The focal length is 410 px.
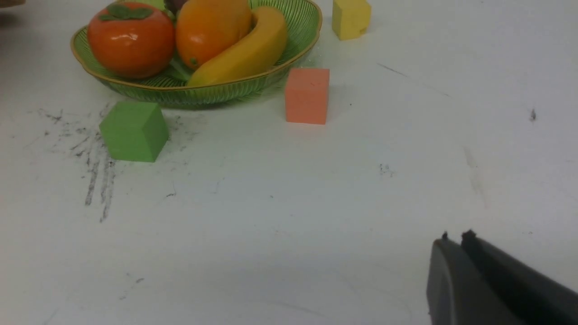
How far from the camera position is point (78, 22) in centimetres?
52.9

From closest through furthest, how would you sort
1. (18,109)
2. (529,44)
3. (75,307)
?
(75,307)
(18,109)
(529,44)

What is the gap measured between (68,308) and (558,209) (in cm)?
32.5

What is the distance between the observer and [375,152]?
1.100 ft

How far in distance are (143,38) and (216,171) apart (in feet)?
0.45

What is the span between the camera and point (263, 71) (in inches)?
15.44

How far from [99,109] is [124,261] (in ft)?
0.61

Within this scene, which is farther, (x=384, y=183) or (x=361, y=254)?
(x=384, y=183)

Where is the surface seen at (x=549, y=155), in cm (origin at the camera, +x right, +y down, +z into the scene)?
(20.3, -1.1, 33.2)

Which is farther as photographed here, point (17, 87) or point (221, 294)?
point (17, 87)

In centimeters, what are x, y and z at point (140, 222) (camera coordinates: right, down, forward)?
(-10.8, 3.7, 28.4)

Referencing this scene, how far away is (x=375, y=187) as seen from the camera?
1.006 ft

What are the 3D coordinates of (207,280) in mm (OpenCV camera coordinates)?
(-55, 68, 251)

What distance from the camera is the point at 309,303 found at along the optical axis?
24.0cm

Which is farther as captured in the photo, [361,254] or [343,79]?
[343,79]

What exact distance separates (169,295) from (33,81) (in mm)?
313

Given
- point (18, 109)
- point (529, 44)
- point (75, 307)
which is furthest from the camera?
point (529, 44)

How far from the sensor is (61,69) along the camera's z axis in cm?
44.1

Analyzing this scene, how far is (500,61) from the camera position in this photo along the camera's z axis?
1.457ft

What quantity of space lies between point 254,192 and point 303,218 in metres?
0.04

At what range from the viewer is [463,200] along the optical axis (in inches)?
11.69

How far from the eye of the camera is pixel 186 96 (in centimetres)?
34.7

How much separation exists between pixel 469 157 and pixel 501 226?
0.228 feet
